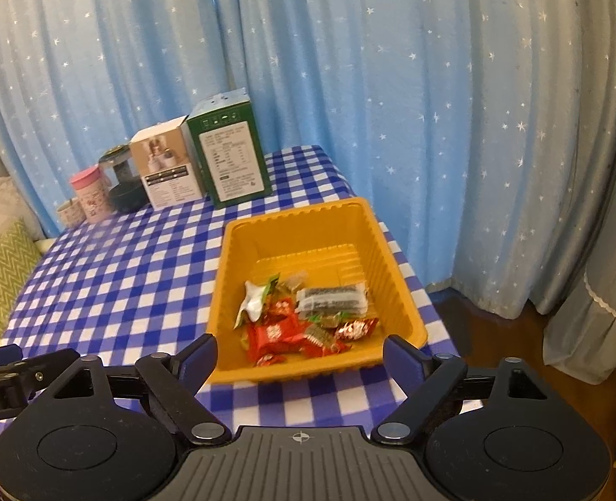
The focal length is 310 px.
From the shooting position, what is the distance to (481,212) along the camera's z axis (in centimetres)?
96.0

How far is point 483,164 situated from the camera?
854mm

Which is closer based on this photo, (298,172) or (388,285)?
(388,285)

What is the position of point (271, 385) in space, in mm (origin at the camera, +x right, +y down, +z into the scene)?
(-39, 145, 320)

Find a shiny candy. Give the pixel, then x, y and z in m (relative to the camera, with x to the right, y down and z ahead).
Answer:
[357, 330], at (0.054, 0.087, 0.337)

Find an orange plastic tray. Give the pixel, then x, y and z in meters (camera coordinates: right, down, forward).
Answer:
[390, 263], at (0.093, 0.014, 0.348)

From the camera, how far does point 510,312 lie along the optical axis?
1.106m

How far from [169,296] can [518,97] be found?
3.195 ft

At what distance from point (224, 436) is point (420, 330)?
9.82 inches

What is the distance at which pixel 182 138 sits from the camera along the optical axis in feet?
2.012

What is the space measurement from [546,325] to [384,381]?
123.4cm

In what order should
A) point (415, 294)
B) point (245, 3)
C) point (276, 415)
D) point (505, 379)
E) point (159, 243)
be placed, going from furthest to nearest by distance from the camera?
1. point (245, 3)
2. point (159, 243)
3. point (415, 294)
4. point (276, 415)
5. point (505, 379)

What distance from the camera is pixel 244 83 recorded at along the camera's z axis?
797mm

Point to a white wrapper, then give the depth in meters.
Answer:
(253, 303), 0.364 meters

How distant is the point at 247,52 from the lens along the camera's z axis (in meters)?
0.736

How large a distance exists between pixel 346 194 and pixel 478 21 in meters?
0.632

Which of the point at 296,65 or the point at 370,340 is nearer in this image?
the point at 370,340

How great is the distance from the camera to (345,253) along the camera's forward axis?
0.473m

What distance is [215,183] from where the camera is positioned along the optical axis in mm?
607

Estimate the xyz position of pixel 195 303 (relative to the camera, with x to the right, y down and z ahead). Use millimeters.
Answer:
(-164, 77, 440)
